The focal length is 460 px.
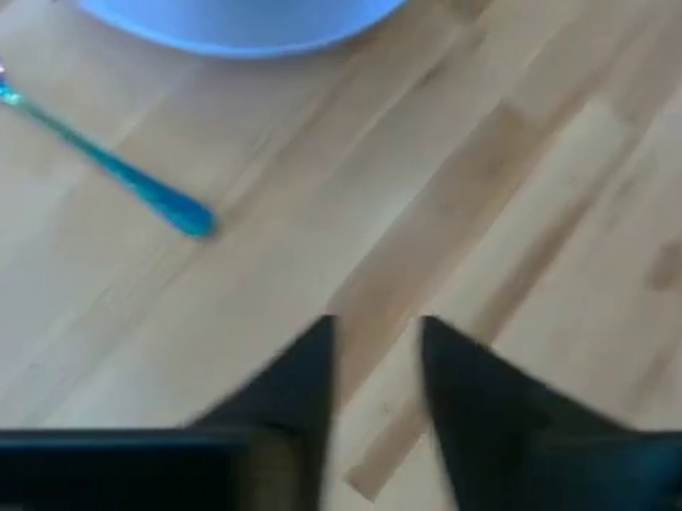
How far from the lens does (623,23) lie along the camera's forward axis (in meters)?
0.301

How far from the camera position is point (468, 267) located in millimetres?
269

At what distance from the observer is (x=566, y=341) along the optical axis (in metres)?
0.270

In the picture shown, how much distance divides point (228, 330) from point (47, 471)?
208mm

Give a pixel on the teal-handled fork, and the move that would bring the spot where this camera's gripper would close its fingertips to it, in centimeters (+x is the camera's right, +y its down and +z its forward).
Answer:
(73, 135), offset (-14.6, -8.0, 12.2)

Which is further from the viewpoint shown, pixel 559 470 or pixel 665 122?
pixel 665 122

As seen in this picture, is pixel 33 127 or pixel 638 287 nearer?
pixel 33 127

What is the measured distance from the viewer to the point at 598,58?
0.295 metres

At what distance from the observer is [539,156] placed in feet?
0.934

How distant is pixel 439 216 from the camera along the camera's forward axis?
0.880 ft

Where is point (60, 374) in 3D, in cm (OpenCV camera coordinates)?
(-13.7, 5.8, 22.2)

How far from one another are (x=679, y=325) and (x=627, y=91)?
0.505 feet

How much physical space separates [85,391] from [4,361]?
0.130ft

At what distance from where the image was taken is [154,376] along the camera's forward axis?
23.0 centimetres

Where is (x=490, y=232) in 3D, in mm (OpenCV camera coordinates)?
(89, -14, 274)

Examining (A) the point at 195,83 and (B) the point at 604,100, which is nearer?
(A) the point at 195,83

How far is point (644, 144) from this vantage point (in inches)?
11.60

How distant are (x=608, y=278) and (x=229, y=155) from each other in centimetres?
23.6
